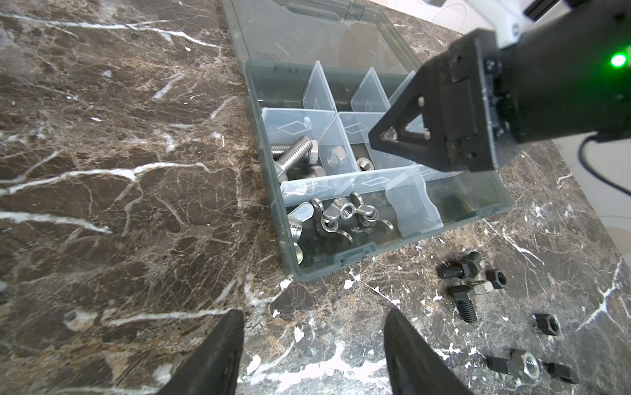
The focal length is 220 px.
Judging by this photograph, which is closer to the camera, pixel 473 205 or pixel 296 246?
pixel 296 246

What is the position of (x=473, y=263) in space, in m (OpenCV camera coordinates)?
(0.189, 0.074, 0.259)

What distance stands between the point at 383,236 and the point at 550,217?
37.0 centimetres

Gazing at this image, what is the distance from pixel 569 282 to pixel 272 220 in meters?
0.467

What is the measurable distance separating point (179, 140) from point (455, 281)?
33.7 cm

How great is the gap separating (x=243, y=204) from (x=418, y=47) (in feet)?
1.550

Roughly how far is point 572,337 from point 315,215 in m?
0.401

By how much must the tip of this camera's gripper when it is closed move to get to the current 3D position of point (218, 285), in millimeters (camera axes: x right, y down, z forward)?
(-76, 17, 84)

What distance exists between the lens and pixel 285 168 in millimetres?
213

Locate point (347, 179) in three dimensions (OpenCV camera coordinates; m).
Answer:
(0.031, -0.014, 0.197)

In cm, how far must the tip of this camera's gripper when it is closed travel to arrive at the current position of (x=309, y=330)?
11.2

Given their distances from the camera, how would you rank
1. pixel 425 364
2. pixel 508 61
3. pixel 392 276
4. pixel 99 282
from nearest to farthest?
pixel 425 364, pixel 508 61, pixel 99 282, pixel 392 276

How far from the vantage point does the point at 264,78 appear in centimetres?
23.3

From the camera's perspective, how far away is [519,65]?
11.4 centimetres

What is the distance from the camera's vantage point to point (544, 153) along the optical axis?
47.6 centimetres

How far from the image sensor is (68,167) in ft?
0.566

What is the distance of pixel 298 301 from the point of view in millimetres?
196

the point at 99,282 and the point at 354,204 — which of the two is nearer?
the point at 99,282

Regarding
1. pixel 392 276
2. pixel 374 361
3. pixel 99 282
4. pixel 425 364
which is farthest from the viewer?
pixel 392 276

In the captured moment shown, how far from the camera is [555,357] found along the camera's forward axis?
0.914 feet

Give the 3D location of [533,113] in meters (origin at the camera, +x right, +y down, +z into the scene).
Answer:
(0.114, -0.040, 0.114)

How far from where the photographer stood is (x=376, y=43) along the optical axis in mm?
399

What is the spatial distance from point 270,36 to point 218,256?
0.922ft

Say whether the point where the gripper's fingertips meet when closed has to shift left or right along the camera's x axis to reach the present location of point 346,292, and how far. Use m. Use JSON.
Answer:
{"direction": "right", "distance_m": 0.033}

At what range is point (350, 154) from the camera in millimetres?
203

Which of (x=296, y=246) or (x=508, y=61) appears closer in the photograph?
(x=508, y=61)

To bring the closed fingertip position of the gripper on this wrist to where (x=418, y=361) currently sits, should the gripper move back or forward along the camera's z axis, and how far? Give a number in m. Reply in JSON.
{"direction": "back", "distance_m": 0.028}
